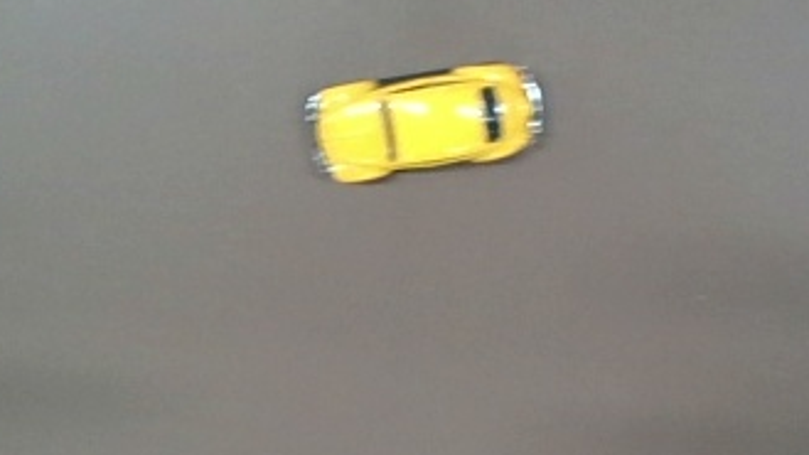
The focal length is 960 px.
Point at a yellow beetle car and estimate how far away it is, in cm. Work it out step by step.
Position in the image: (421, 124)
Opposite edges: (315, 140), (541, 104)
Size in the image = sqrt((541 - 315)^2 + (140 - 104)^2) = 229 px
Physical size ≈ 11.2 cm
Depth = focal length * physical size / size in the image = 960 * 11.2 / 229 = 47.0 cm
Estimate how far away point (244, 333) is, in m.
0.519
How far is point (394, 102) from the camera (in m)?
0.450
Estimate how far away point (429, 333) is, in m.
0.517
